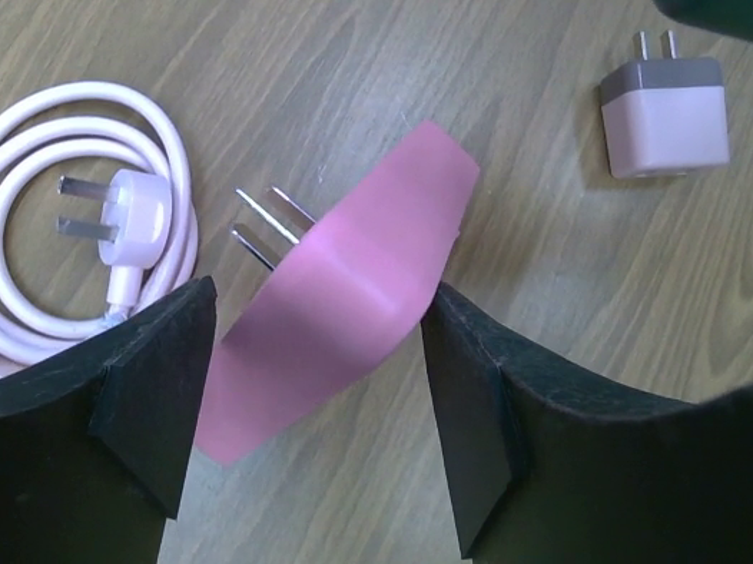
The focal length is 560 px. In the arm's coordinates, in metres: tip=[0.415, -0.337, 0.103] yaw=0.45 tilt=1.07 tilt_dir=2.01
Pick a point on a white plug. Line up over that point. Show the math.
White plug: at (129, 234)
Going straight down, the gripper lands at: (316, 289)
Gap right in the picture ≈ -0.068 m
Gap up in the picture ≈ 0.023 m
Picture right, in the arm's axes = (cos(yaw), sin(yaw)) = (cos(0.45), sin(0.45)) = (0.900, 0.435)
Picture up, in the arm's axes = (-sin(yaw), cos(yaw)) = (-0.435, 0.900)
Move = gap right × picture right + gap up × picture up = -0.068 × (0.900, 0.435) + 0.023 × (-0.435, 0.900) = (-0.071, -0.009) m
Target = tip + move = (0.415, -0.337) + (-0.071, -0.009) = (0.344, -0.346) m
Distance to move = √((-0.071)² + (-0.009)²) = 0.072 m
Lined up to begin with (within 0.02 m)? 0.072 ≥ 0.02, so no
